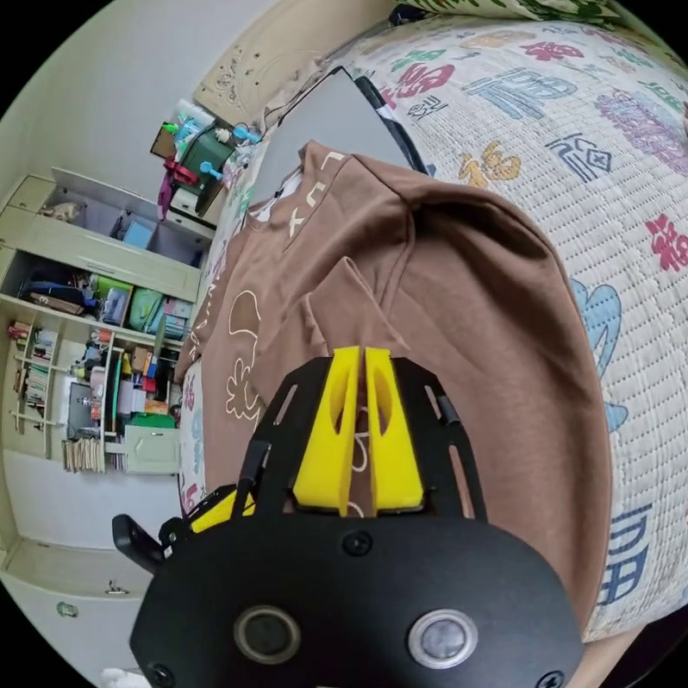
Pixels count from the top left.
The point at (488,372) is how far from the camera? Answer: 0.180 m
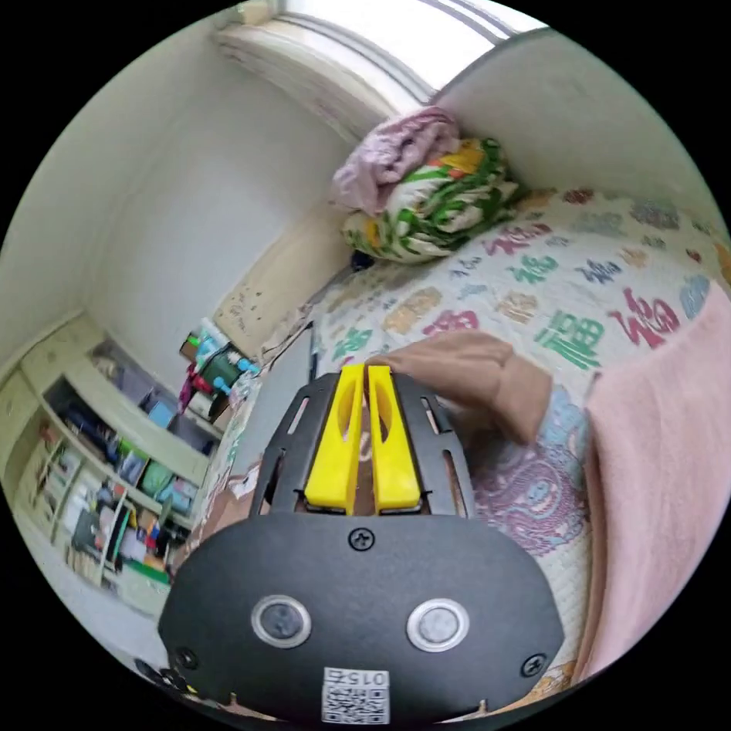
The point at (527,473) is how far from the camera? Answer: 0.221 m
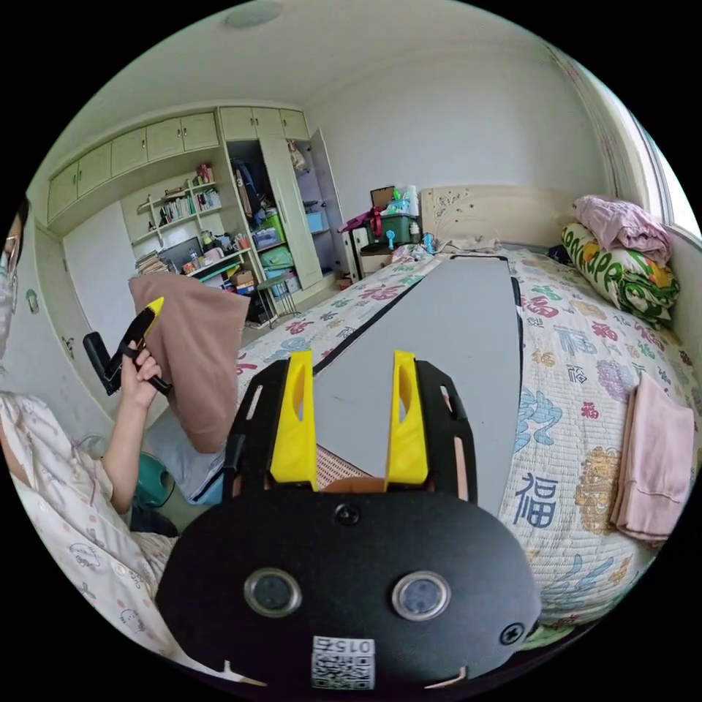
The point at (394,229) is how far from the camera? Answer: 2.443 m
